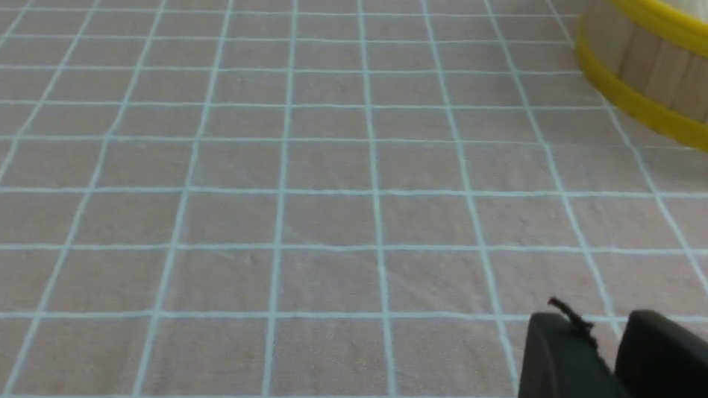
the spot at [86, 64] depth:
16.9 in
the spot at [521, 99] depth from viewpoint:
16.4 in
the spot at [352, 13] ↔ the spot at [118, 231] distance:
10.1 in
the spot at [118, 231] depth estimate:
12.5 in
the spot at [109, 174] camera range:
13.7 in
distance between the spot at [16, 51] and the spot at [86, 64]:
2.1 in
